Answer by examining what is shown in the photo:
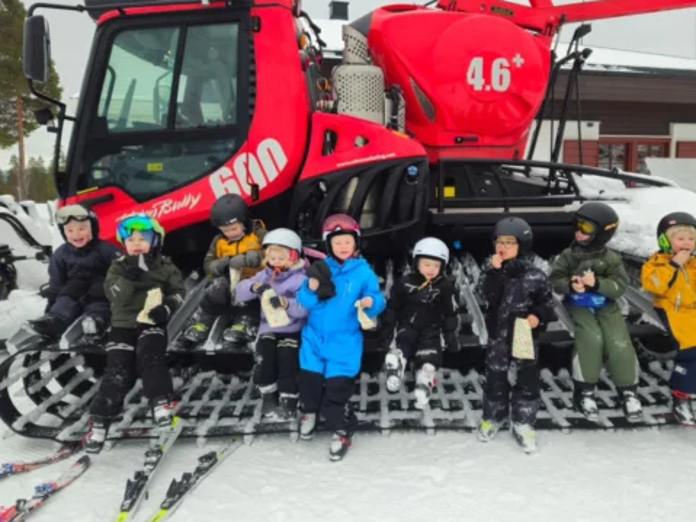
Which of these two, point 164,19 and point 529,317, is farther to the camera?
point 164,19

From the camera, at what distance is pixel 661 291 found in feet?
10.8

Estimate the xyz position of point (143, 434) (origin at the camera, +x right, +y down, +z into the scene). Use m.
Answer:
(-1.25, 1.06, 3.41)

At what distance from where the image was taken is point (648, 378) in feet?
12.7

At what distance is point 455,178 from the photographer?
4370mm

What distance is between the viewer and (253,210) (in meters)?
4.04

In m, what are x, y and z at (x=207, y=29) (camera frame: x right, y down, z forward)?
(-1.01, -1.68, 3.89)

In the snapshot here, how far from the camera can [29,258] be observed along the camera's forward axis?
6676 millimetres

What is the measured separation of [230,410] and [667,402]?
3.01 meters

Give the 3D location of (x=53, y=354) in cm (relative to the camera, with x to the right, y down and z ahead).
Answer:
(-191, 60, 365)

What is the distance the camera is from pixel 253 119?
388 centimetres

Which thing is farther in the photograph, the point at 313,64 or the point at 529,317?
the point at 313,64

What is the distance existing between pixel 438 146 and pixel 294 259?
169 cm

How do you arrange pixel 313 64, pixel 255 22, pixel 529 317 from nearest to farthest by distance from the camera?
pixel 529 317, pixel 255 22, pixel 313 64

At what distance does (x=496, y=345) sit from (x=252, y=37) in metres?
2.77

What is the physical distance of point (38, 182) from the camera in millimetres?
37143

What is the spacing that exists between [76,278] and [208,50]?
184 centimetres

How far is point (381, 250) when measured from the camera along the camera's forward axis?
158 inches

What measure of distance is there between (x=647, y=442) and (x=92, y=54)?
4.63 meters

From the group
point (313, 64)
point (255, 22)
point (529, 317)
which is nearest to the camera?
point (529, 317)

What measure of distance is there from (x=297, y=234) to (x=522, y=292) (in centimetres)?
161

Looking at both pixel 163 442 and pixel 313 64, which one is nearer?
pixel 163 442

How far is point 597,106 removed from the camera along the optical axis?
14645 mm
